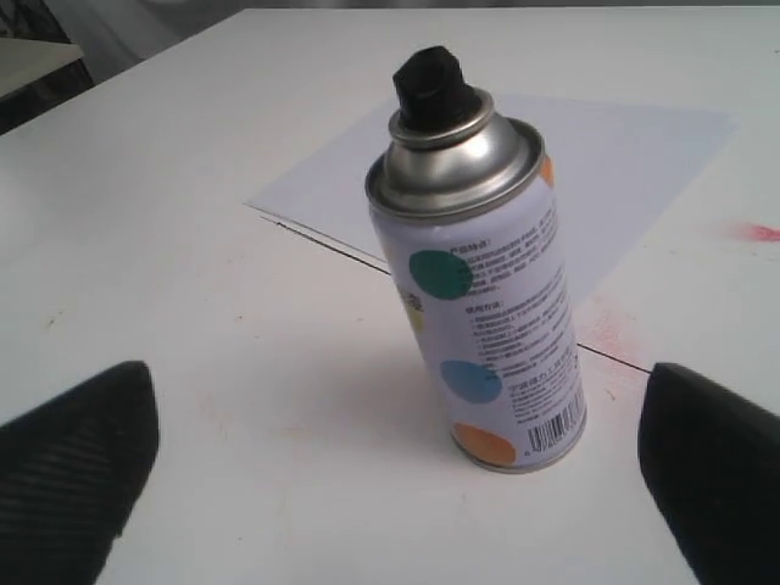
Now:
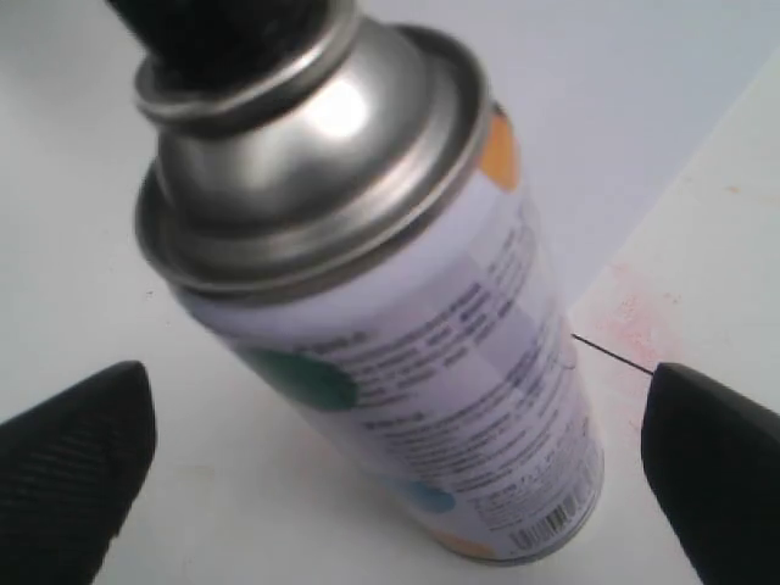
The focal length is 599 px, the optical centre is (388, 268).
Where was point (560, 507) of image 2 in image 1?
[560, 416]
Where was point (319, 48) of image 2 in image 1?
[476, 120]
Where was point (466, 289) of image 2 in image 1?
[529, 229]
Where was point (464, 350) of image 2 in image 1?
[524, 264]
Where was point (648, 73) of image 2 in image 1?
[617, 180]
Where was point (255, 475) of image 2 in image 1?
[336, 428]
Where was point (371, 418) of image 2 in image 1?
[471, 304]
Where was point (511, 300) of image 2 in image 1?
[546, 245]
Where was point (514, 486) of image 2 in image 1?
[536, 380]
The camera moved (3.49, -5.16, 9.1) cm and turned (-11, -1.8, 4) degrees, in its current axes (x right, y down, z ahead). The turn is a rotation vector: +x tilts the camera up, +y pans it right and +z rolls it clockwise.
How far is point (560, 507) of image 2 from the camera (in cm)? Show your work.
In image 1: (560, 416)
Lens distortion: small
With the camera's turn undone = (560, 416) rotated by (11, 1.8, -4) degrees = (582, 286)
Shift in y = 286 − 507 = -221 px
Pixels from centre = 286 − 268 = 18 px
Depth = (focal length × move down − pixels from centre × move ahead) / shift = (599 × (-5.16) − 18 × 9.1) / (-221) = (-3090.84 − 163.8) / (-221) = -3254.64 / (-221) = 14.7 cm
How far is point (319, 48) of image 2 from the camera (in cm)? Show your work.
In image 1: (476, 120)
Lens distortion: small
With the camera's turn undone = (476, 120) rotated by (11, 1.8, -4) degrees = (487, -18)
Shift in x = 487 − 319 = 168 px
Pixels from centre = 487 − 388 = 99 px
Depth = (focal length × move right − pixels from centre × move ahead) / shift = (599 × 3.49 − 99 × 9.1) / 168 = (2090.51 − 900.9) / 168 = 1189.61 / 168 = 7.1 cm
